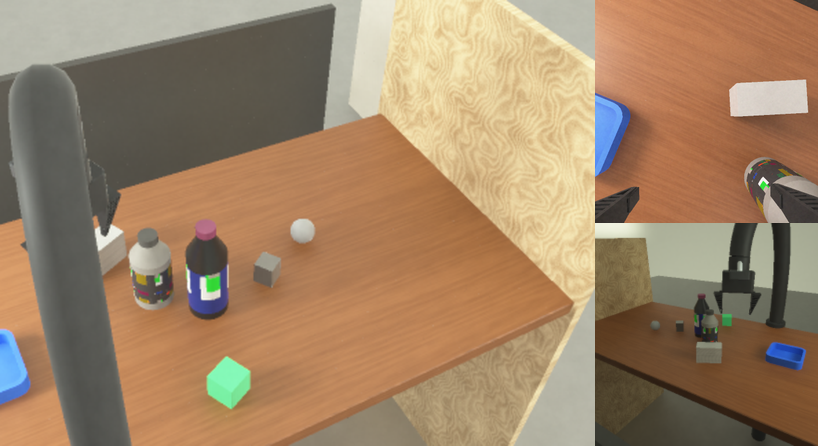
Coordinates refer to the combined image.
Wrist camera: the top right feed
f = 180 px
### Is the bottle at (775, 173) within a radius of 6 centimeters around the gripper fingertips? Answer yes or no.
No

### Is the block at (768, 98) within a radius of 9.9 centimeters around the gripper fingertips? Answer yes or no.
No

